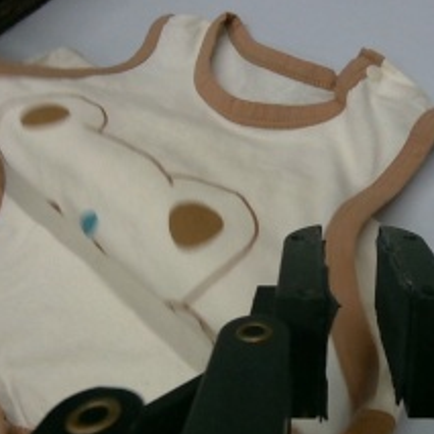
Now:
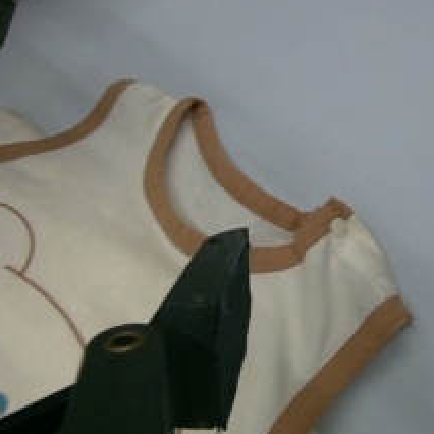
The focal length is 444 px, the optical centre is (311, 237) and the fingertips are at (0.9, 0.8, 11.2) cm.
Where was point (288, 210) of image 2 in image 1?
[325, 72]
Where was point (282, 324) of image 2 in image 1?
[336, 155]
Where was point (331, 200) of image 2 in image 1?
[362, 51]
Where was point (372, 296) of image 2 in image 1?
[413, 112]
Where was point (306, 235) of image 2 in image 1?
[345, 82]
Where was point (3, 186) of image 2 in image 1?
[76, 89]
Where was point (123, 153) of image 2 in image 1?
[174, 68]
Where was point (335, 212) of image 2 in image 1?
[368, 60]
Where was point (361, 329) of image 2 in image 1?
[410, 139]
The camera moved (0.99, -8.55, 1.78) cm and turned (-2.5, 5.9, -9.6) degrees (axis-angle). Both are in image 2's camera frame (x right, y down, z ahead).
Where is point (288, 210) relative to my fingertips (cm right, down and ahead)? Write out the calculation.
Same point in image 1: (325, 72)
Lens distortion: small
Corrected for the turn = (325, 72) rotated by (2.5, -5.9, 9.6) degrees = (309, 51)
Parallax in y = 51 − 210 = -159 px
Pixels from centre = 51 − 237 = -186 px
Depth = (focal length × move down − pixels from centre × move ahead) ÷ parallax = (444 × (-8.55) − (-186) × 1.78) ÷ (-159) = (-3796.2 − (-331.08)) ÷ (-159) = -3465.12 ÷ (-159) = 21.8 cm
Right of the camera = (x − centre x) × depth ÷ focal length = (288 − 311) × 21.8 ÷ 444 = -1.1 cm
Down from the camera = (y − centre y) × depth ÷ focal length = (210 − 237) × 21.8 ÷ 444 = -1.3 cm
From the fingertips = (right, down, depth) − fingertips = (-1.1, -1.3, 21.8) − (0.9, 0.8, 11.2) = (-2.0, -2.1, 10.6) cm
Between the fingers? no
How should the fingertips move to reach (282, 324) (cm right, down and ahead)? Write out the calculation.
Same point in image 1: (336, 155)
Lens distortion: small
Corrected for the turn = (336, 155) rotated by (2.5, -5.9, 9.6) degrees = (306, 137)
Parallax in y = 137 − 324 = -187 px
Pixels from centre = 137 − 237 = -100 px
Depth = (focal length × move down − pixels from centre × move ahead) ÷ parallax = (444 × (-8.55) − (-100) × 1.78) ÷ (-187) = (-3796.2 − (-178)) ÷ (-187) = -3618.2 ÷ (-187) = 19.3 cm
Right of the camera = (x − centre x) × depth ÷ focal length = (282 − 311) × 19.3 ÷ 444 = -1.3 cm
Down from the camera = (y − centre y) × depth ÷ focal length = (324 − 237) × 19.3 ÷ 444 = 3.8 cm
From the fingertips = (right, down, depth) − fingertips = (-1.3, 3.8, 19.3) − (0.9, 0.8, 11.2) = (-2.2, 3.0, 8.1) cm
Between the fingers? no
